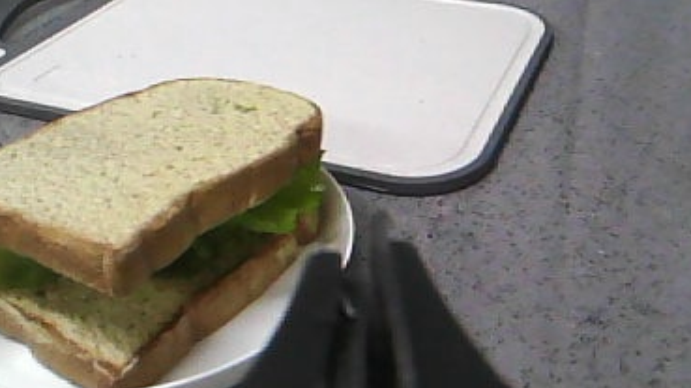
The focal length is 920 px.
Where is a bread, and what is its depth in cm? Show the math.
Position in the image: (113, 186)
Edges: (2, 247), (315, 105)
Size in the image = sqrt((315 - 2)^2 + (247 - 105)^2) = 344 px
True size ≈ 13.8 cm
Distance = focal length * true size / size in the image = 920 * 13.8 / 344 = 36.9 cm
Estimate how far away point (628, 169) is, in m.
0.473
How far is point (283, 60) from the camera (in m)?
0.577
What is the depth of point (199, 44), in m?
0.602
